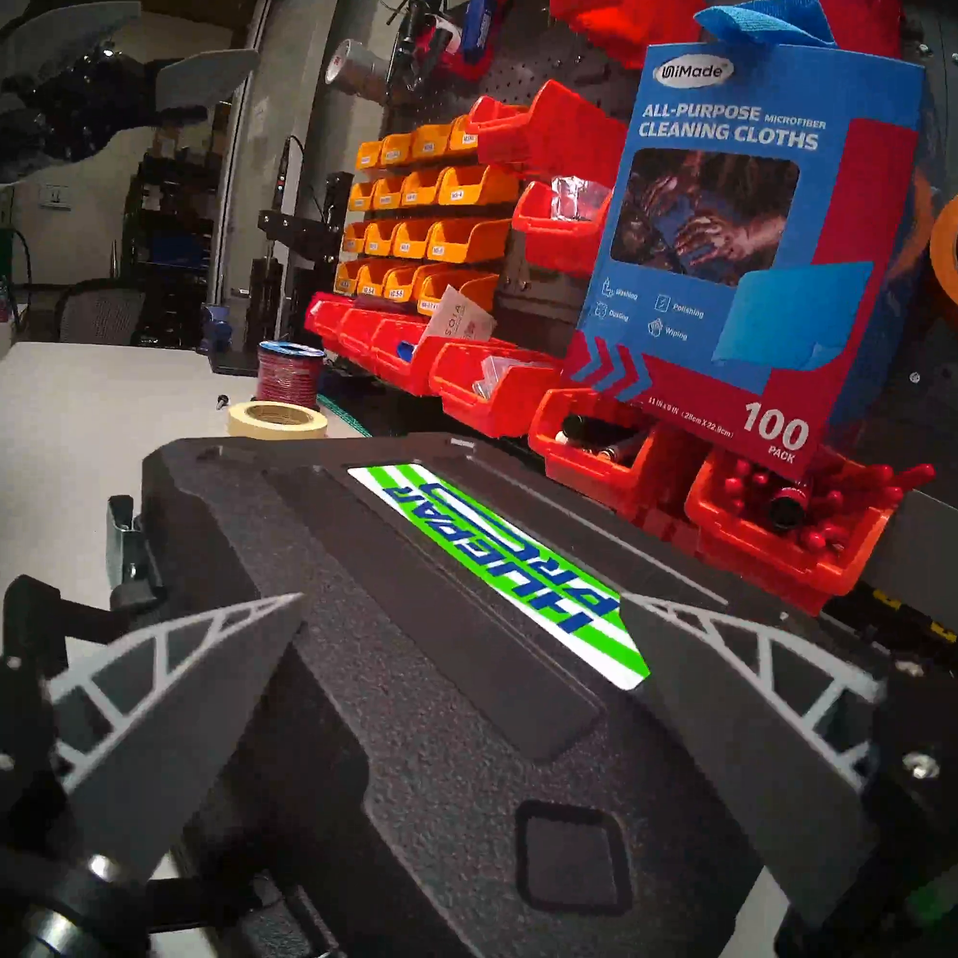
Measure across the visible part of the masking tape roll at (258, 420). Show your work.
Actual span ≈ 11.3 cm
Edges: (228, 420), (327, 420)
Span in pixels = 327 - 228 = 99 px
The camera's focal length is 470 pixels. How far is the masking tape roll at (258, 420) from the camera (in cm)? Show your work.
Depth = focal length * actual span / span in pixels = 470 * 11.3 / 99 = 53.6 cm
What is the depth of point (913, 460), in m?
0.316
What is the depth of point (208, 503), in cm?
15.4
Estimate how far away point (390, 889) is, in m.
0.067
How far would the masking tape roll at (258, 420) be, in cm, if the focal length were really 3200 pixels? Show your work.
Depth = focal length * actual span / span in pixels = 3200 * 11.3 / 99 = 365.3 cm
